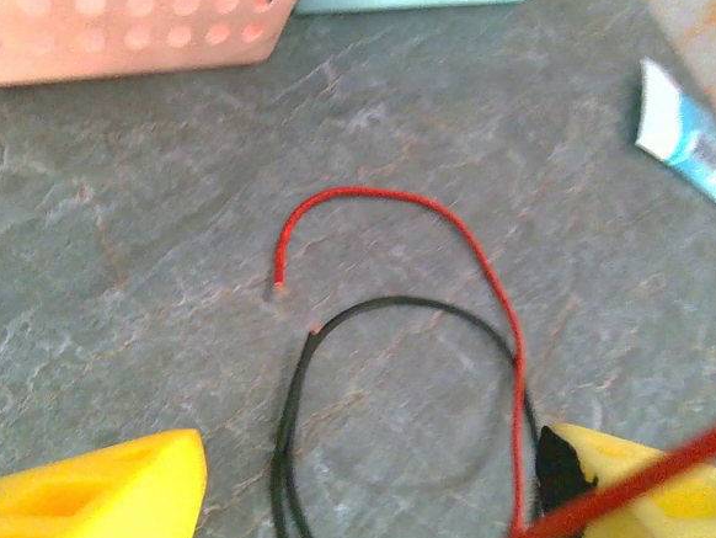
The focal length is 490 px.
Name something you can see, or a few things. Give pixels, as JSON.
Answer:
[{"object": "red cable", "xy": [469, 238]}, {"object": "black cable", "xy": [396, 301]}]

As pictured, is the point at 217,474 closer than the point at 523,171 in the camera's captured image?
Yes

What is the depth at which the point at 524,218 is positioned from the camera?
0.253 m

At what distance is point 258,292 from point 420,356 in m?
0.070

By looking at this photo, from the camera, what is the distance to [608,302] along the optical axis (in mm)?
258

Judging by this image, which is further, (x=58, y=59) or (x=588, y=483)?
(x=58, y=59)

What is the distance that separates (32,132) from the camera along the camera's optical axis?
0.536 ft

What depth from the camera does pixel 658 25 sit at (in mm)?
420

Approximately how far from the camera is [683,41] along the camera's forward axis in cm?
46.8

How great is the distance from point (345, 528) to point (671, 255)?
262mm

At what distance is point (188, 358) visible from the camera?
15.9 centimetres

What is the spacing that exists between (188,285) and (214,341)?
2.2cm

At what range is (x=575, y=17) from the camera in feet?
1.175

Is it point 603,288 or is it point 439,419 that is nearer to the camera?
point 439,419

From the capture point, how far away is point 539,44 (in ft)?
1.057

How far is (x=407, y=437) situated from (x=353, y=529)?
0.037 m

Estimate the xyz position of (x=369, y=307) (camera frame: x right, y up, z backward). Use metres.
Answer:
(0.005, -0.015, -0.194)

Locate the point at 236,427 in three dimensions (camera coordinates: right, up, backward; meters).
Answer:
(-0.040, -0.052, -0.157)
